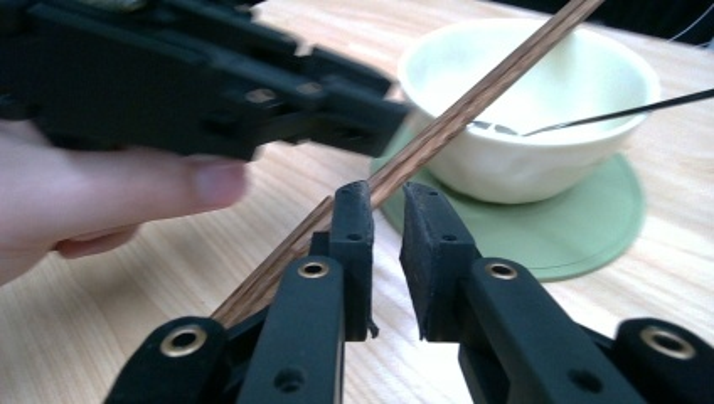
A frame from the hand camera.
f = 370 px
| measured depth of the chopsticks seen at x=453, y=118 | 15.1 centimeters |
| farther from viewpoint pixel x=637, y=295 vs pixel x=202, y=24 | pixel x=637, y=295 |
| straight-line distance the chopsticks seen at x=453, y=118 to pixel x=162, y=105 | 10.7 centimeters |
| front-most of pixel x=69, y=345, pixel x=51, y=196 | pixel x=51, y=196 |
